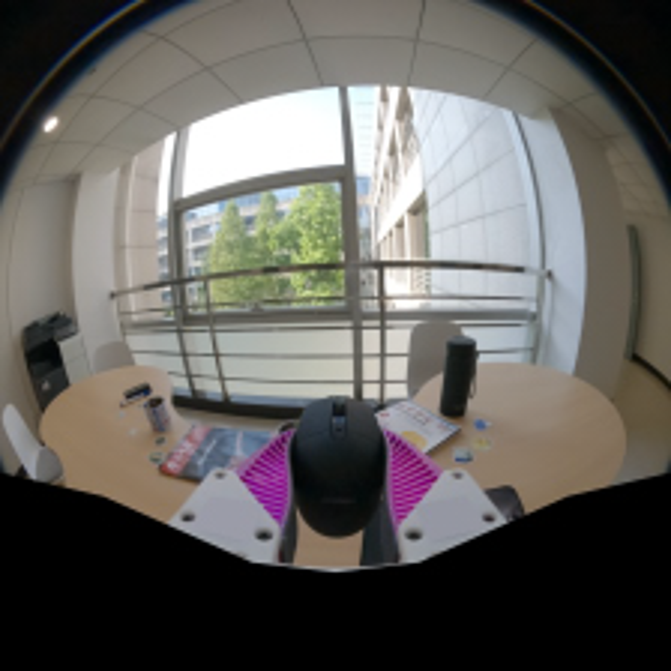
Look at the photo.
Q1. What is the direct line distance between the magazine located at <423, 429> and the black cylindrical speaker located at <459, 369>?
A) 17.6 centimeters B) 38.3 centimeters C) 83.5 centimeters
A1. A

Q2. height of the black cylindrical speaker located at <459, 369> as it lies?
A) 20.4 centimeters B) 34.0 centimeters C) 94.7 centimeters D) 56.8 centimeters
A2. A

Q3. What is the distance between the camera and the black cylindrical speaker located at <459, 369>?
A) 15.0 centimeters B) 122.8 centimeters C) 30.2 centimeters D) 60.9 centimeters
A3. D

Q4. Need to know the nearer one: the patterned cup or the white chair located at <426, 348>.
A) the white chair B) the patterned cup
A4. B

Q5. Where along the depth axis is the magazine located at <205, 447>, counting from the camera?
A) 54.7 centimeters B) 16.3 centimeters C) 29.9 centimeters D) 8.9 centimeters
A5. A

